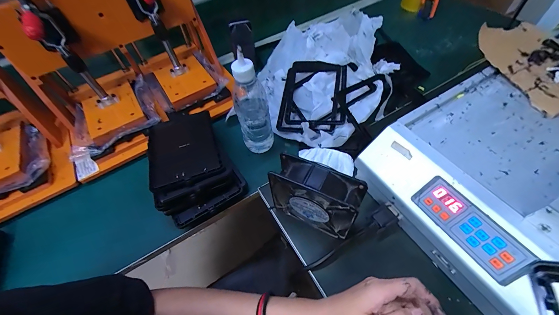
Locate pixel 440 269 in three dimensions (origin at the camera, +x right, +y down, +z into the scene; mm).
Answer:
(222, 154, 331)

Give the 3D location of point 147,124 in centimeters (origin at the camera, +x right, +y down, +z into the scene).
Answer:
(-26.1, -6.6, 47.8)

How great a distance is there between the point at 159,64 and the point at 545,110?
0.724 metres

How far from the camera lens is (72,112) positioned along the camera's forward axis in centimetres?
54.2

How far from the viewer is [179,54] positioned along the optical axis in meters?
0.608

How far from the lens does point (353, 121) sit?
1.479 feet

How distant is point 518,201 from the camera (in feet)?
0.842

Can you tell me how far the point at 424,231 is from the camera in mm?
295

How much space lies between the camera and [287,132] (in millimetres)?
494

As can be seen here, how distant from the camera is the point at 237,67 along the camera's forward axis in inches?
13.62

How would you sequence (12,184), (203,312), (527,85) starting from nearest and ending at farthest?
1. (203,312)
2. (527,85)
3. (12,184)

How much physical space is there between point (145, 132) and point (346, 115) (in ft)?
1.313

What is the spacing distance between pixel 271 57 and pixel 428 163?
1.482 feet

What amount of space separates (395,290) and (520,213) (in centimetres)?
15.2

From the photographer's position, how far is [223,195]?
407 mm

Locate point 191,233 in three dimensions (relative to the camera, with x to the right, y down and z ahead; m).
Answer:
(-0.152, 0.130, 0.414)

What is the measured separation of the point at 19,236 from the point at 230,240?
2.716 ft

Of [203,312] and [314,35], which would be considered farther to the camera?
[314,35]

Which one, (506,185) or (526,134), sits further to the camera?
(526,134)

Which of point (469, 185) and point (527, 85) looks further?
point (527, 85)

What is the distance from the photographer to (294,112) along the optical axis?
51.8 centimetres

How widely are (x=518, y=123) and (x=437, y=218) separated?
0.581 feet

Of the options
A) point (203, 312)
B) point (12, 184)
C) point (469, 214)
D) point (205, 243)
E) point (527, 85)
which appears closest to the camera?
point (469, 214)
